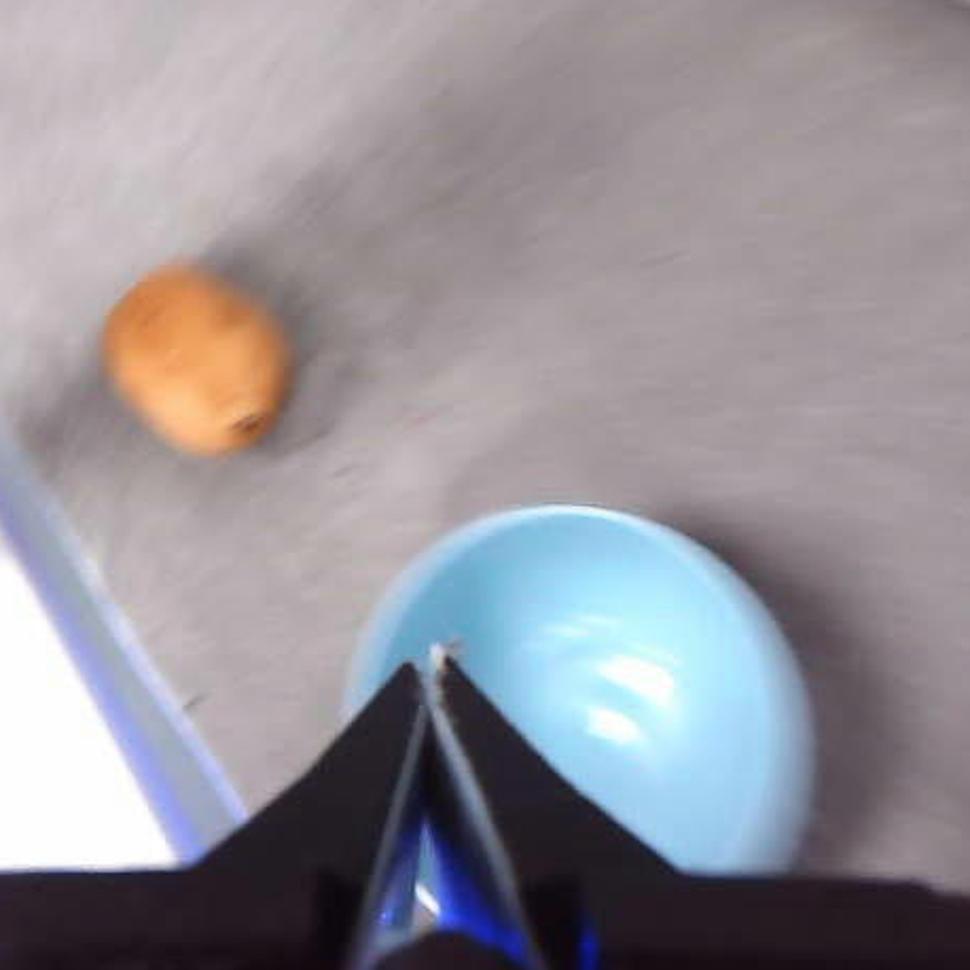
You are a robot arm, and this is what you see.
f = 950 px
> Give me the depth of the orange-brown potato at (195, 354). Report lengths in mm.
367 mm
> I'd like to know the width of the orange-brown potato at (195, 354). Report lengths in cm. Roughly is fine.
8 cm
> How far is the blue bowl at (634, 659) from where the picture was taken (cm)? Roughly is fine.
31 cm
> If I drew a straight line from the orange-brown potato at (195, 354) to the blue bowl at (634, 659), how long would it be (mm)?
199 mm
